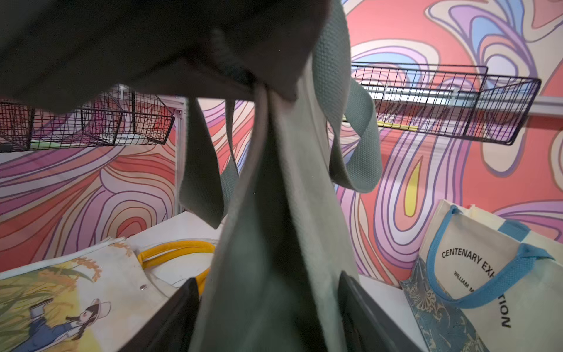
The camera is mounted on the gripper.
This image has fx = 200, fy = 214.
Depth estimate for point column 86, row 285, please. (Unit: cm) Close to 37 cm.
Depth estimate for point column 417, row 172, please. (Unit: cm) Close to 51 cm.
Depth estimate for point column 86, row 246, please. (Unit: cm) Close to 53 cm.
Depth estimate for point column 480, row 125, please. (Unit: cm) Close to 43 cm.
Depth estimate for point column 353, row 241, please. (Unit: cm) Close to 59 cm.
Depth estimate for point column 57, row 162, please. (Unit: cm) Close to 44 cm.
